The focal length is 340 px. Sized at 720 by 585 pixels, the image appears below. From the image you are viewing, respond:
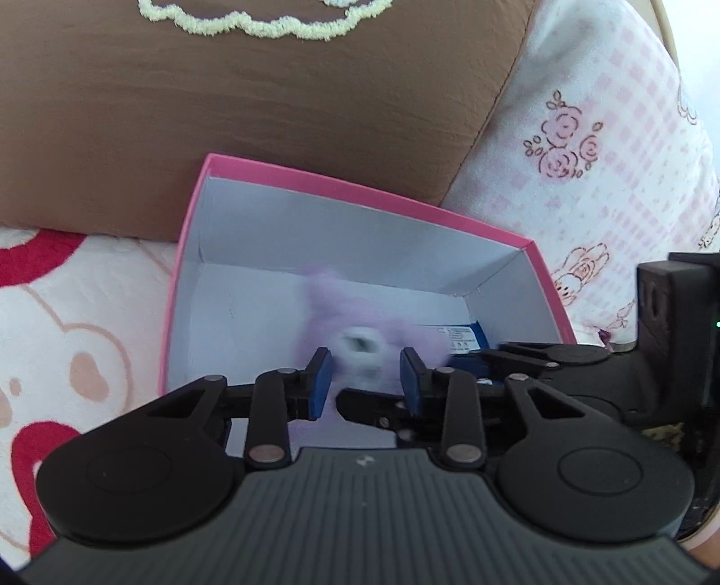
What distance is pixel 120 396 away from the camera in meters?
0.17

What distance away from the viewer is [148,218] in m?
0.21

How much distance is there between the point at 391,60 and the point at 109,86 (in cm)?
17.3

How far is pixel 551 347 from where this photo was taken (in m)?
0.19

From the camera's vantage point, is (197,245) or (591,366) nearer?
(591,366)

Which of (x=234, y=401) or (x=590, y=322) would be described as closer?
(x=234, y=401)

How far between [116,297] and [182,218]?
79 mm

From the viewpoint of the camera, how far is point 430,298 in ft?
1.11

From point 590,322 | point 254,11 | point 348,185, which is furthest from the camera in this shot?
point 590,322

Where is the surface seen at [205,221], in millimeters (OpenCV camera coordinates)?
(-108, -38, 212)

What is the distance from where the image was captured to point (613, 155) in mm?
241

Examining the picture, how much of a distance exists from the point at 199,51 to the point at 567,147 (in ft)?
0.96

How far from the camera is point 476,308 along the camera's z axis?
34.8 centimetres

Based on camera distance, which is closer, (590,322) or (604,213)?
(604,213)

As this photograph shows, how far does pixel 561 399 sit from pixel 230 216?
0.21m

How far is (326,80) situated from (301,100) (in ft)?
0.06

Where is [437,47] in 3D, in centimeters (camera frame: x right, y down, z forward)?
(4.6, -14.3, 17.0)

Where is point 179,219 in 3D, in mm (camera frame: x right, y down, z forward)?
(-136, -43, 221)

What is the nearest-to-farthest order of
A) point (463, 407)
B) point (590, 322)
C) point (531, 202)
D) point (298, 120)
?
point (463, 407), point (298, 120), point (531, 202), point (590, 322)

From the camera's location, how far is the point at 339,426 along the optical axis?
0.23 metres

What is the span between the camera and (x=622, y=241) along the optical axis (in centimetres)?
33.1

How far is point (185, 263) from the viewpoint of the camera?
0.15 meters

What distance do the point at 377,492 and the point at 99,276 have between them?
10.11 inches
